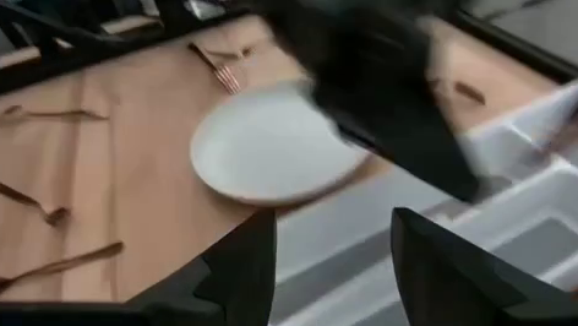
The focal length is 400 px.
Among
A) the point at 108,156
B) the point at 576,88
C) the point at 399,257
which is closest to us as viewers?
the point at 399,257

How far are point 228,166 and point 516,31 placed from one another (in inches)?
89.00

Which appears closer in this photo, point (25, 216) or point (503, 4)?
point (25, 216)

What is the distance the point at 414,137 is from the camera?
0.179 metres

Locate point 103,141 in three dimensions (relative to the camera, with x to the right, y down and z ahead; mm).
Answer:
(-236, -28, 505)

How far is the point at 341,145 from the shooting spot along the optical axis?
0.402m

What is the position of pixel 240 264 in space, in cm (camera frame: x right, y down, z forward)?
(-0.9, 1.8, 7.1)

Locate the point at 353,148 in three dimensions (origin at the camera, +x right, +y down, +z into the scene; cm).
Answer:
(6.4, -1.4, 39.2)

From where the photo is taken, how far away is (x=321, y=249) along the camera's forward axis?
0.313 meters

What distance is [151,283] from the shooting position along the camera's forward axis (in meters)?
0.336

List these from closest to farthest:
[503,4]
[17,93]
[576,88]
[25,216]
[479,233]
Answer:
[479,233], [576,88], [25,216], [17,93], [503,4]

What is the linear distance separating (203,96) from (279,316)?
34.0 centimetres

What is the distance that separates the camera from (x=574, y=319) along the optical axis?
45 mm

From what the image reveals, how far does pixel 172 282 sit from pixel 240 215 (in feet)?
1.019

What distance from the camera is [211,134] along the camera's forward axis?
45.6cm

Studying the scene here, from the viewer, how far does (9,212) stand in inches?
17.21

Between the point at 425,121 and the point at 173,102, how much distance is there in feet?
1.421

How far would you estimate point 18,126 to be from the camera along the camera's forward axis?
57.4cm

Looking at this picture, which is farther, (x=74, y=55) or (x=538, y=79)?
(x=74, y=55)

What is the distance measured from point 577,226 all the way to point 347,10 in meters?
0.270

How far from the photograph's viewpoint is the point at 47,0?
2.385 metres

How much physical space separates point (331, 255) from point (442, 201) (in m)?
0.106

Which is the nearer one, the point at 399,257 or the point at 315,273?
the point at 399,257
